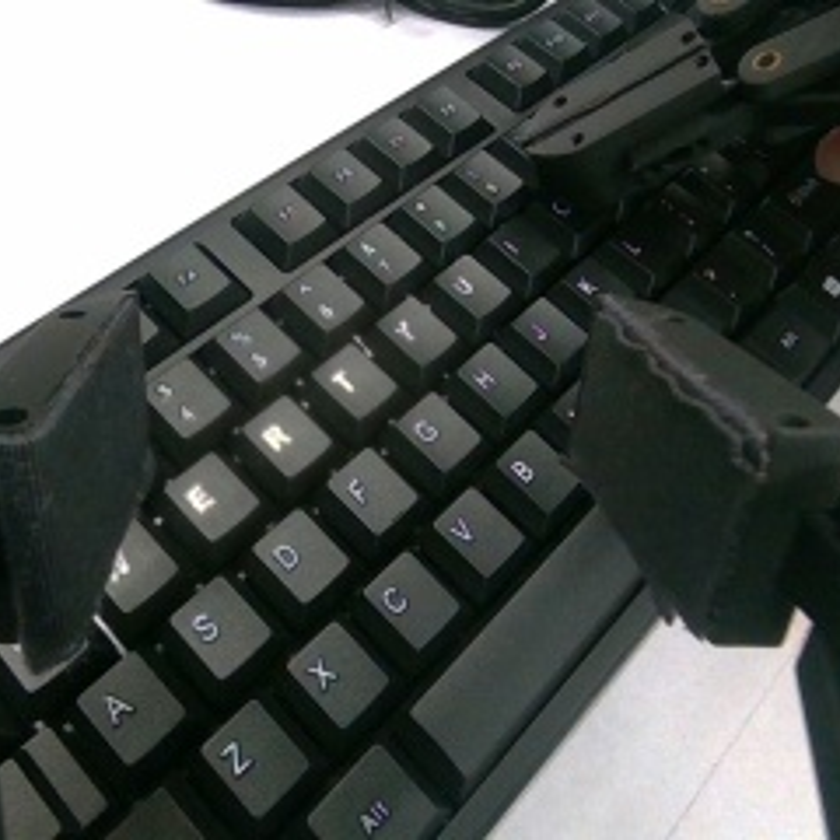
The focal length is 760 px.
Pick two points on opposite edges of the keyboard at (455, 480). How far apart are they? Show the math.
Physical size: about 12.6 cm
Endpoints: (159, 248), (644, 628)
Size in the image = sqrt((644 - 159)^2 + (628 - 248)^2) = 616 px
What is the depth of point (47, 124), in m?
0.208
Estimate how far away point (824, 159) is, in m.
0.173
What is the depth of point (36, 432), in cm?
7.6
